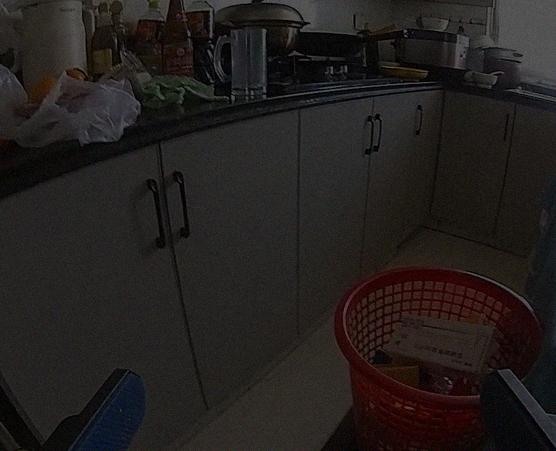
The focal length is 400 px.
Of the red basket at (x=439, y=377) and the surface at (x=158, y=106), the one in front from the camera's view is the red basket at (x=439, y=377).
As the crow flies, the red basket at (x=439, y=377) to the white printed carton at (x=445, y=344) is 3 cm.
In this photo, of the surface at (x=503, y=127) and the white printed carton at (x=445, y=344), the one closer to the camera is the white printed carton at (x=445, y=344).
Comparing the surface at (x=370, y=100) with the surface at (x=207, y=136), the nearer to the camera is the surface at (x=207, y=136).
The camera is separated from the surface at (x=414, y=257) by 172 cm.
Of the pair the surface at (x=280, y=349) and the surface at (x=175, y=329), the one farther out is the surface at (x=280, y=349).
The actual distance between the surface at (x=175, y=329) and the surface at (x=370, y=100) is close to 87 cm.
